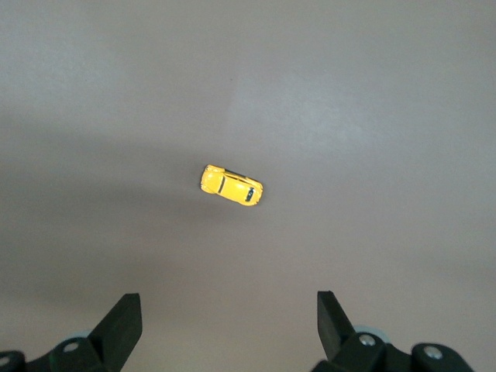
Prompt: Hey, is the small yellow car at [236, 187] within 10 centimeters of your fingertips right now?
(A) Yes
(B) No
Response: B

